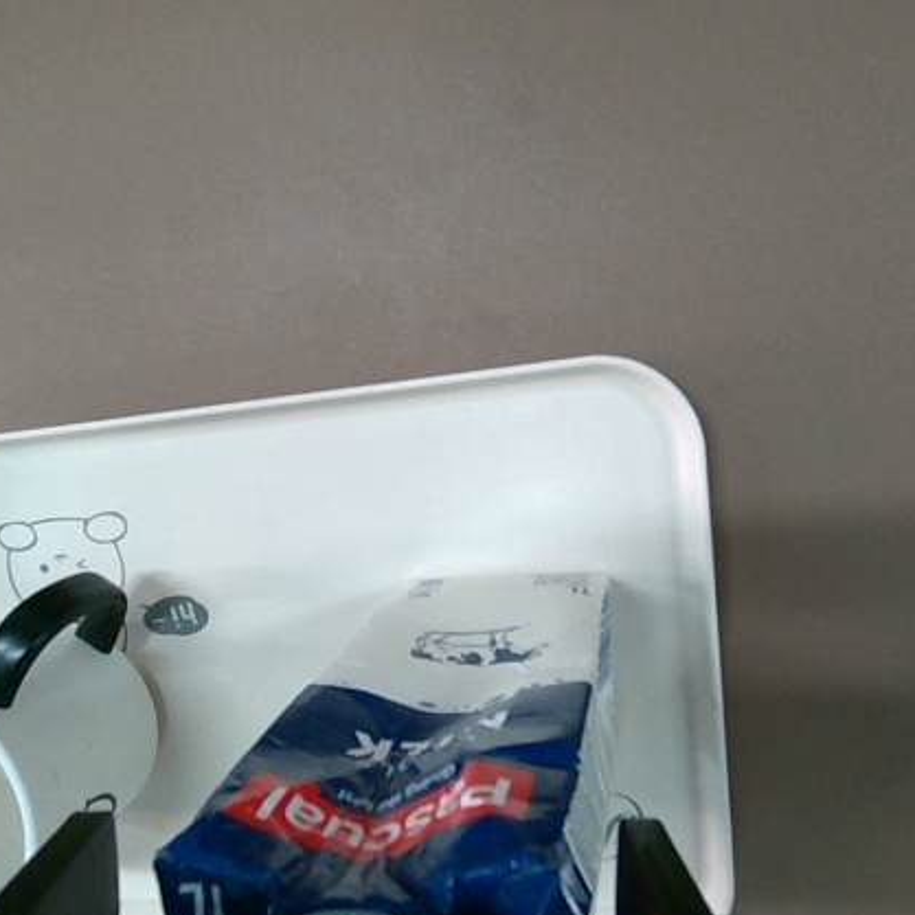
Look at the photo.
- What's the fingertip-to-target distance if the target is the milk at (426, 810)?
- 2.6cm
